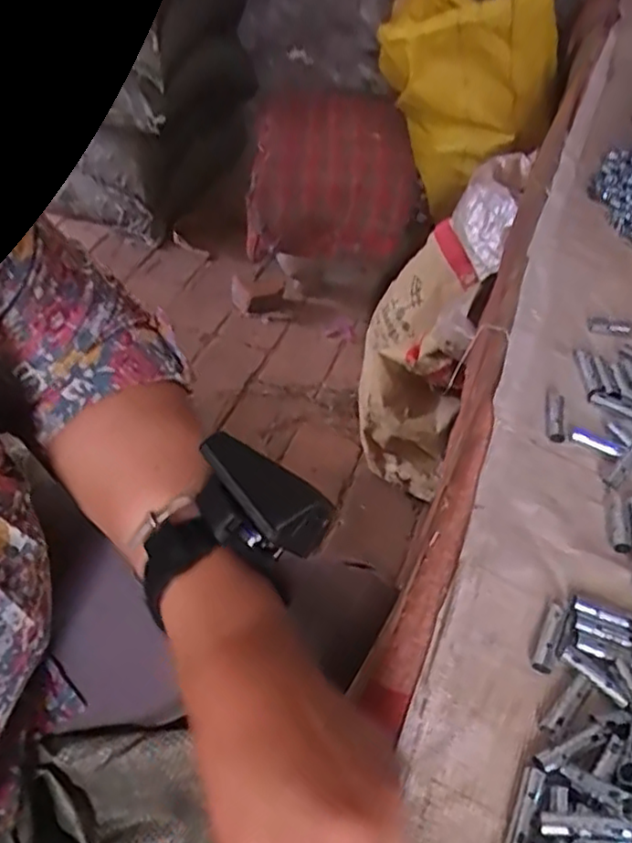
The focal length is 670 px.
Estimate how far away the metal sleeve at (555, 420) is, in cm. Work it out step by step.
Edge pixels: (554, 392), (556, 443)
Actual size ≈ 3.7 cm
Size in pixels = √((556 - 554)² + (443 - 392)²) = 51 px
Distance from the camera = focal length × actual size / size in pixels = 670 × 3.7 / 51 = 48.6 cm
